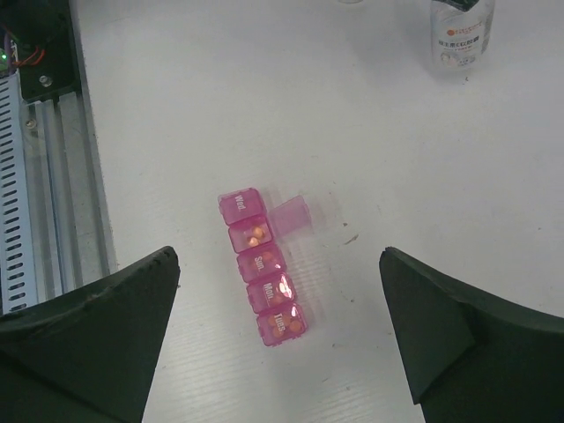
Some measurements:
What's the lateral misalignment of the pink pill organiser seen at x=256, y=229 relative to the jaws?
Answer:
left 2.4 cm
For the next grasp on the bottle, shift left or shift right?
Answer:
right
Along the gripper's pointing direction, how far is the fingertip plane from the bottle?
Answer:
23.7 cm
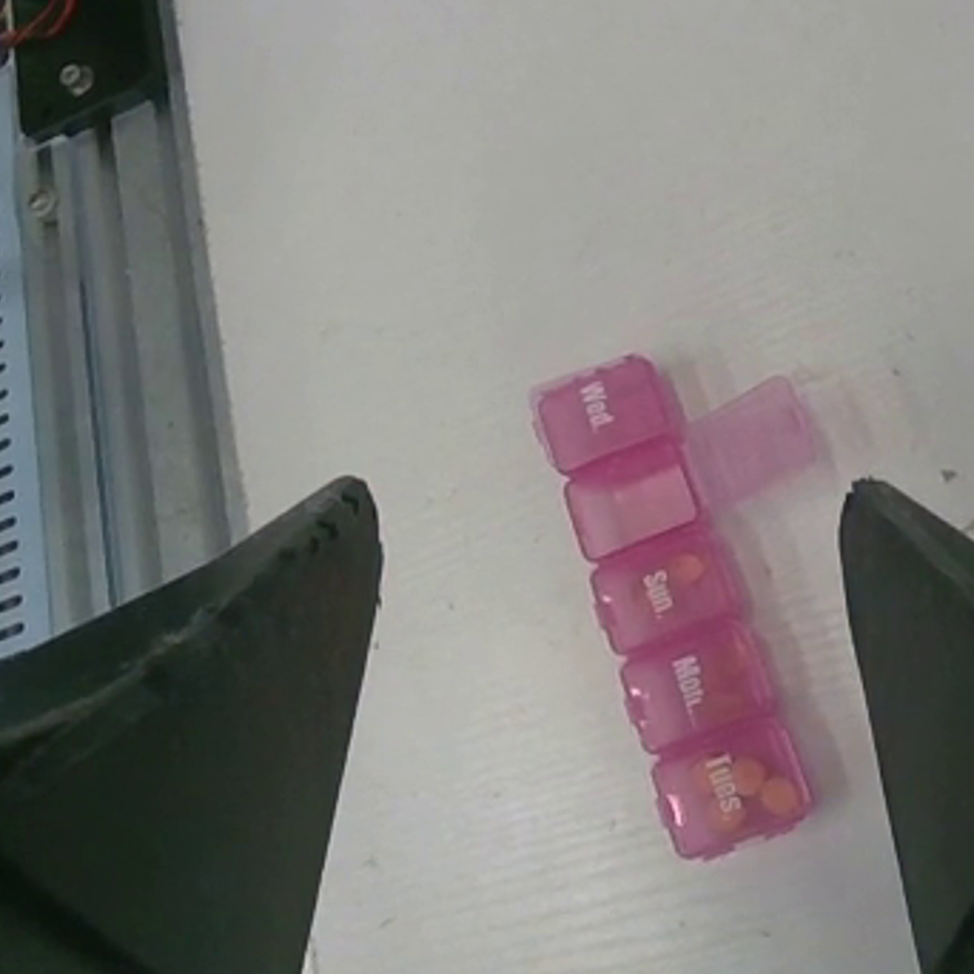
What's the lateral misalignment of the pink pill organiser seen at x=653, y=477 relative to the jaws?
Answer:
right 1.0 cm
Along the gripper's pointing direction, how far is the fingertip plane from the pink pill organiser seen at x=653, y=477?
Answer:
10.5 cm
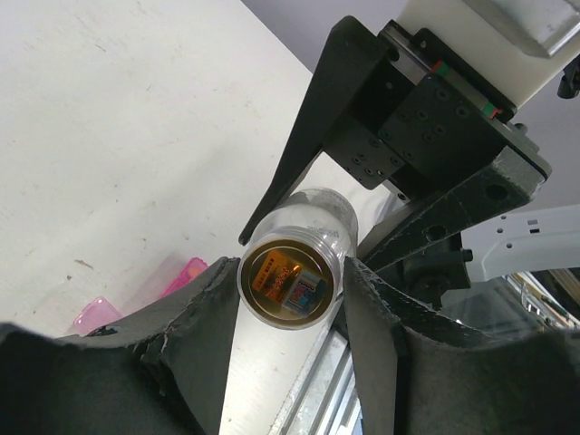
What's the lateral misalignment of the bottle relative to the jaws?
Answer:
right 0.3 cm
